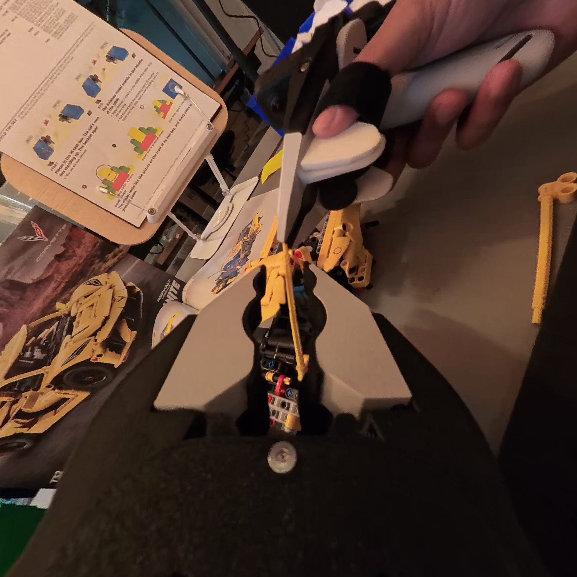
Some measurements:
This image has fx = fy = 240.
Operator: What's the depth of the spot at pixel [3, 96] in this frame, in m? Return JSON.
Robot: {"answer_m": 0.38}
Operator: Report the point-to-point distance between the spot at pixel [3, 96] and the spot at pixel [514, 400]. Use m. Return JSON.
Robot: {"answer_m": 0.71}
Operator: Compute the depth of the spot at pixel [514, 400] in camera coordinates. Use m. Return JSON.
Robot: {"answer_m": 0.11}
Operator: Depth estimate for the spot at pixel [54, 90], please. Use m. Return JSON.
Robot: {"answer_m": 0.40}
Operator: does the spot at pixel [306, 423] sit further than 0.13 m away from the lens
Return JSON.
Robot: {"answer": true}
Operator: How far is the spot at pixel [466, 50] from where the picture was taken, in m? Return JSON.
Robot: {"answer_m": 0.13}
